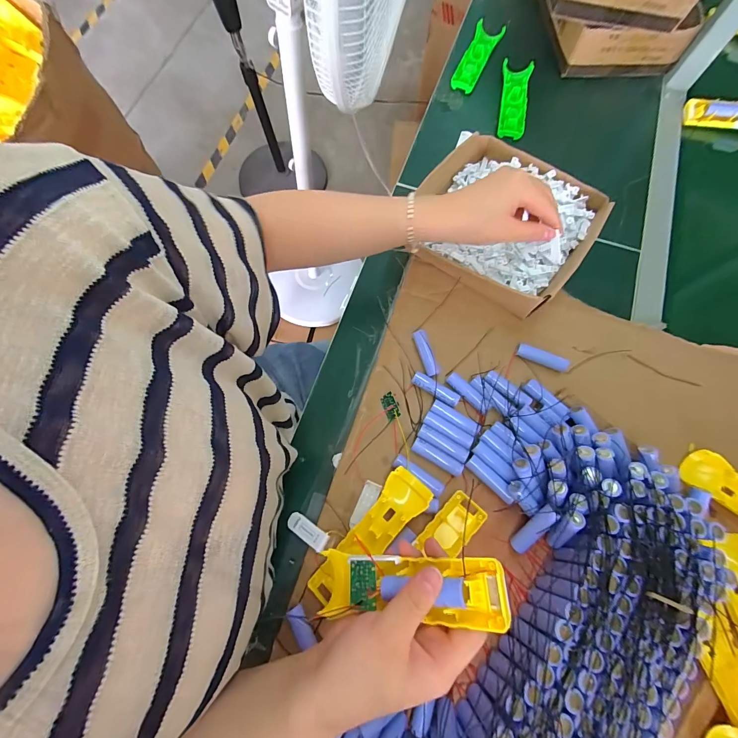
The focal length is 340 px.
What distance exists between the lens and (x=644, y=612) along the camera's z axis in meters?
0.32

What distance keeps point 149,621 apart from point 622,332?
23.39 inches

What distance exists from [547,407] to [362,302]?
1.021 ft

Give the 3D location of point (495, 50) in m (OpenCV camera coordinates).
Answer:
(0.234, -0.590, 0.639)

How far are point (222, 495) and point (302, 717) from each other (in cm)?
15.4

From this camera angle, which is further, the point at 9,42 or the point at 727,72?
the point at 727,72

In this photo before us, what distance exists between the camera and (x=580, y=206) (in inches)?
19.62

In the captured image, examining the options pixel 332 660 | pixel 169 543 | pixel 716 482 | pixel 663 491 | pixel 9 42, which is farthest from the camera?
pixel 9 42

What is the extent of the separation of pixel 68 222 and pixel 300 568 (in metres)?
0.39

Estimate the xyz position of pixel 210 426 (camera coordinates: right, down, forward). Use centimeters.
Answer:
(-11.5, 4.2, 25.1)

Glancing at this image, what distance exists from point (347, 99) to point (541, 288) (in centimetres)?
38.1

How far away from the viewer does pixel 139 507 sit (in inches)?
7.83

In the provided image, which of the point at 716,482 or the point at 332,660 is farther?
the point at 716,482

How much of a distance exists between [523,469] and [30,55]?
1.06 m

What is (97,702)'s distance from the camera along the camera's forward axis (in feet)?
0.57

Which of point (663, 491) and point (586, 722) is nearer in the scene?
point (586, 722)

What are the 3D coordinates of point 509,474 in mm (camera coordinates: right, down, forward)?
(164, 123, 403)

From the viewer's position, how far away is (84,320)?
0.19m

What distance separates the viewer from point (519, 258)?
1.640 feet

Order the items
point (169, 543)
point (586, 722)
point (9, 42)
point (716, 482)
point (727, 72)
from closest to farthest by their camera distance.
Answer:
point (169, 543) < point (586, 722) < point (716, 482) < point (9, 42) < point (727, 72)

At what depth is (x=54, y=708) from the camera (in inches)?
6.23

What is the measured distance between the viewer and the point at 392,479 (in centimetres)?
39.8

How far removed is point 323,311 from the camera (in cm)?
118.0
